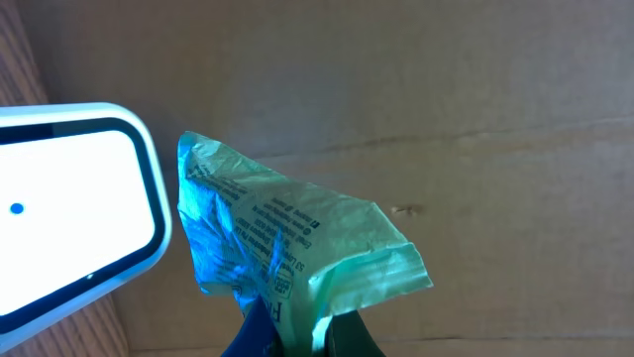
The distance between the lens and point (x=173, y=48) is 21 cm.
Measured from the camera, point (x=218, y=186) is 10 cm away.
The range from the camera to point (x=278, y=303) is 7 cm.
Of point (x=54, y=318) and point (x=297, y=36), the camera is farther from point (x=297, y=36).
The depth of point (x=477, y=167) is 19 cm.
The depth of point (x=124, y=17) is 21 cm.
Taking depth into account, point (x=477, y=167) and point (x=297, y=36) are 13 cm apart.
